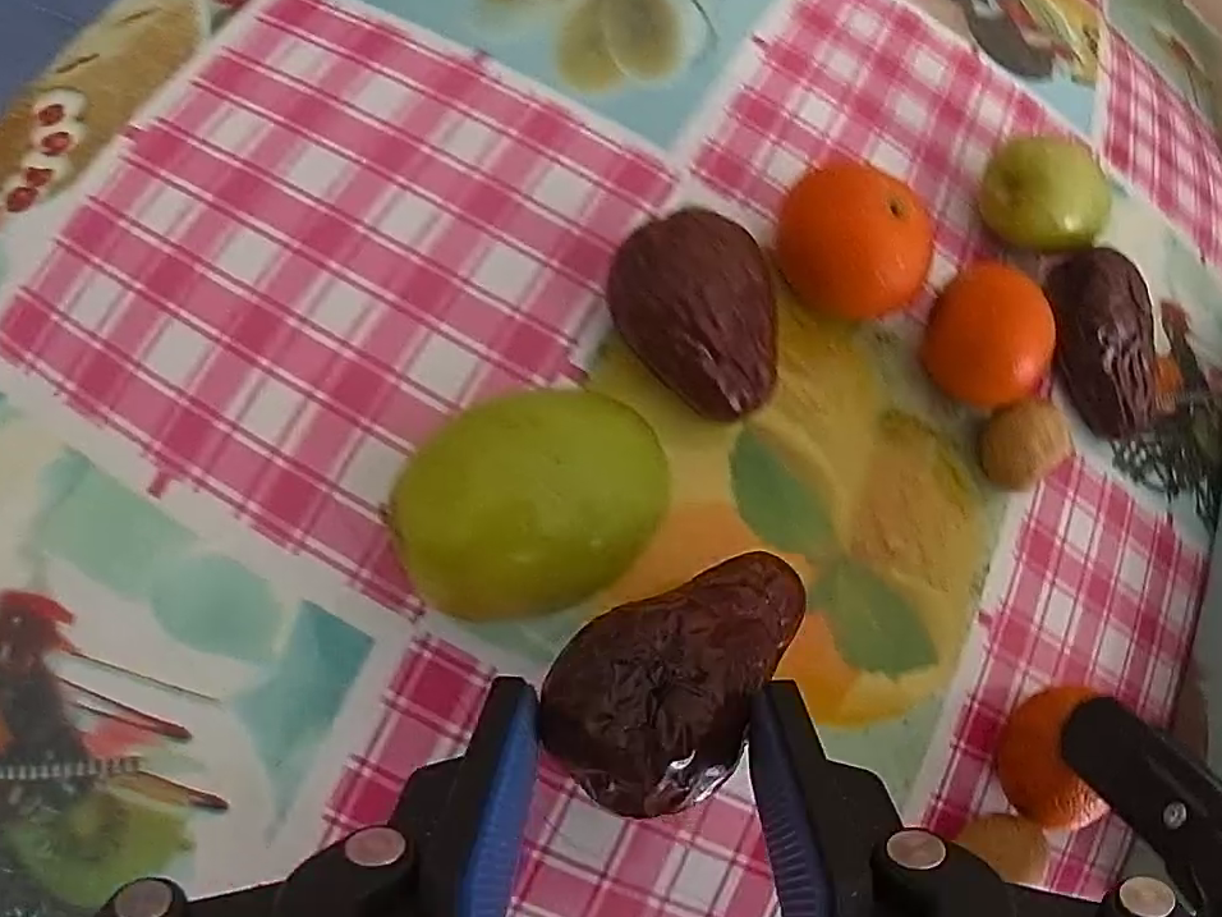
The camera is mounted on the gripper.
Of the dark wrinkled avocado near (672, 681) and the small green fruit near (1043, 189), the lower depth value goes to the dark wrinkled avocado.
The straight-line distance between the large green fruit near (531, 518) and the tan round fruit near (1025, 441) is 12cm.
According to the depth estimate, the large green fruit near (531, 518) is 12cm from the camera.
